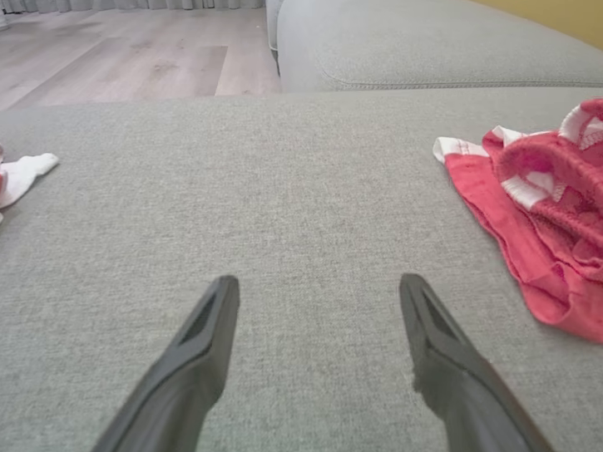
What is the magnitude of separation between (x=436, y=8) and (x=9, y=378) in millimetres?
990

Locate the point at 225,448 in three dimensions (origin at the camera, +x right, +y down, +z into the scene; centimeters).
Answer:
(-2.5, 7.3, 12.9)

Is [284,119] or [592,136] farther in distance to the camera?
[284,119]

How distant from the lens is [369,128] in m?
0.309

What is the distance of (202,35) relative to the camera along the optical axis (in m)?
2.489

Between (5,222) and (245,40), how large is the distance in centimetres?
236.1

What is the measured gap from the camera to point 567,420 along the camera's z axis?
13.2cm

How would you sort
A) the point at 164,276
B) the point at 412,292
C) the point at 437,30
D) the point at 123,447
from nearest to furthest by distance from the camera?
the point at 123,447 < the point at 412,292 < the point at 164,276 < the point at 437,30

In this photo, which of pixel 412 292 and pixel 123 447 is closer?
pixel 123 447

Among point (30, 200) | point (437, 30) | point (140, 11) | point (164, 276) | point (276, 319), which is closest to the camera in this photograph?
point (276, 319)

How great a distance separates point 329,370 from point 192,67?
6.486 ft

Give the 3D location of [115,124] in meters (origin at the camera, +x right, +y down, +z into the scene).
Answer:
(-0.150, -0.082, 0.341)

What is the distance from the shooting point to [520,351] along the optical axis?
0.152 meters

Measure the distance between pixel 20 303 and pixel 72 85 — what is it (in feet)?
6.045

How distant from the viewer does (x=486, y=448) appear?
0.061 meters

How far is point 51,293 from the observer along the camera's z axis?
180 mm

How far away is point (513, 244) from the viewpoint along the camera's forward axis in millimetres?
184

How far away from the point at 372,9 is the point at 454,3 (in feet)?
0.849

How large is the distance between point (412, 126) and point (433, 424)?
230mm

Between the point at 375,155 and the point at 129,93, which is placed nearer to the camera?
the point at 375,155

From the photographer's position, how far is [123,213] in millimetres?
226

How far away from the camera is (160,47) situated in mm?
2245

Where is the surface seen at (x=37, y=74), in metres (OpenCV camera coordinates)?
(-1.154, -0.665, 1.847)
